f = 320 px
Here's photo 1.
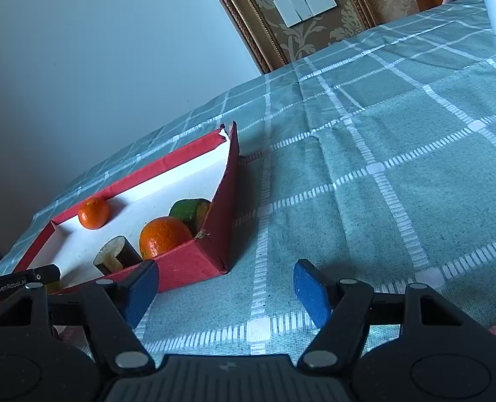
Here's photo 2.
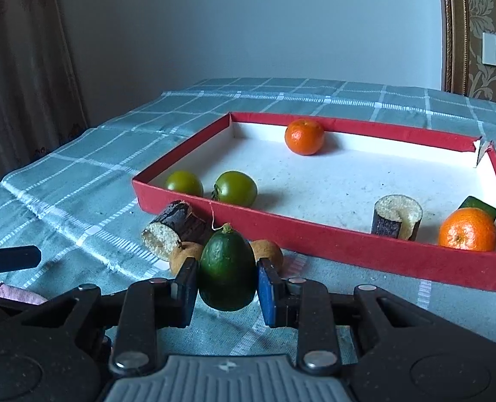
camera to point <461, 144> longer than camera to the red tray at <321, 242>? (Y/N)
Y

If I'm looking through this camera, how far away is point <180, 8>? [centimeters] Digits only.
84.2

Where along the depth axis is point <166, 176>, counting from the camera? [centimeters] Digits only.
31.2

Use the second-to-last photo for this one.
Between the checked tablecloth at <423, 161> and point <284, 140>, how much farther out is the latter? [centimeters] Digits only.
13.6

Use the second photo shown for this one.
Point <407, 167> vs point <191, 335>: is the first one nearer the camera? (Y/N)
N

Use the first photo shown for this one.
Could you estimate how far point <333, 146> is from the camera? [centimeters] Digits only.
27.0

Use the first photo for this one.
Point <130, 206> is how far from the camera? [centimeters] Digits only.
38.8

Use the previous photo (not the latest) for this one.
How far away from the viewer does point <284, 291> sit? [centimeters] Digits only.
17.0

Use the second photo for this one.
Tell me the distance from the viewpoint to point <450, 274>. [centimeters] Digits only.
17.4

